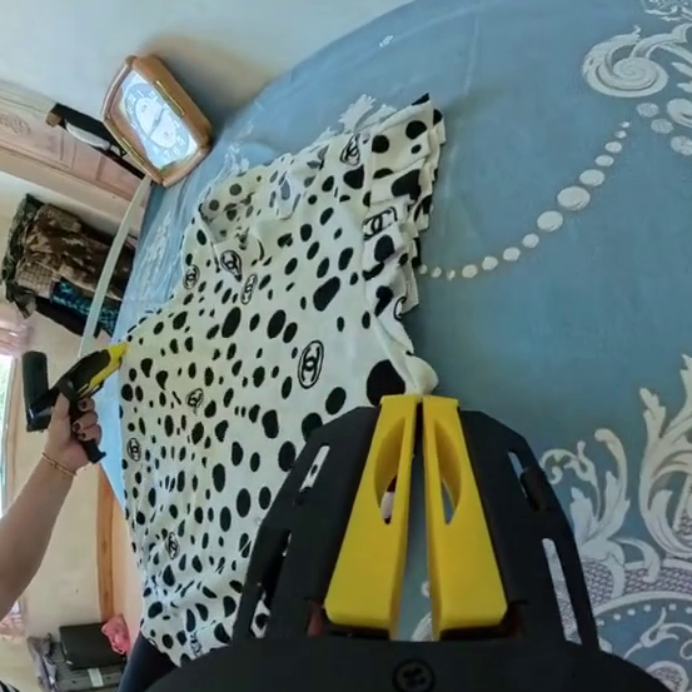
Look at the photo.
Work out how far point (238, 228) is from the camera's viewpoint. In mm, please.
The depth of point (238, 228) is 423 mm.
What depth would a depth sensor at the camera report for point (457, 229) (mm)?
From where the picture was taken, point (457, 229) is about 205 mm away.
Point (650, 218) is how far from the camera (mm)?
The range from the camera to point (650, 218) is 125 mm.
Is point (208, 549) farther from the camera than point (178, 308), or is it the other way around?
Measured from the camera, the farther of point (208, 549) and point (178, 308) is point (178, 308).
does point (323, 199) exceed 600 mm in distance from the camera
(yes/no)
No.
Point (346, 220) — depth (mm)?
The camera is separated from point (346, 220) by 271 mm.
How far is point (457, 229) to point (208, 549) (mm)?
Point (457, 229) and point (208, 549) sit about 349 mm from each other.
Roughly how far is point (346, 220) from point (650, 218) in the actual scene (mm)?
The straight-line distance between point (346, 220) and point (650, 218) is 207 mm.
